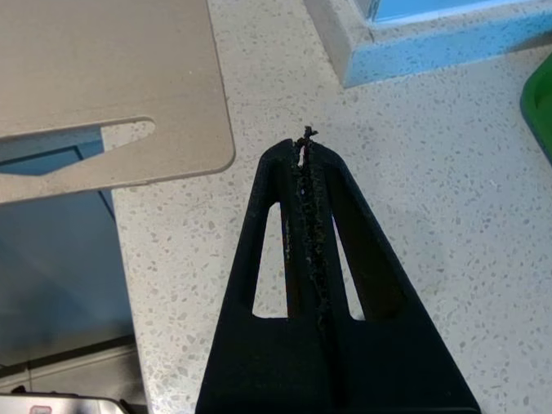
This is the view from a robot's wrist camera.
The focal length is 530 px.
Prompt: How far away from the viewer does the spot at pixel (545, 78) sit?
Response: Around 470 mm

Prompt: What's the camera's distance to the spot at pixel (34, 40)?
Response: Around 442 mm

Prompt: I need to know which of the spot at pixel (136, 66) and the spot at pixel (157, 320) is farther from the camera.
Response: The spot at pixel (136, 66)

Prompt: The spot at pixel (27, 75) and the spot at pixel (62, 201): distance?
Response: Around 114 mm

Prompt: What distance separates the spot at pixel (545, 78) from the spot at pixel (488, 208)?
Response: Around 136 mm

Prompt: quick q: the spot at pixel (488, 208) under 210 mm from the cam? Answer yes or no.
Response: No

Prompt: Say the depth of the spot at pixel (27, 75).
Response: Around 427 mm

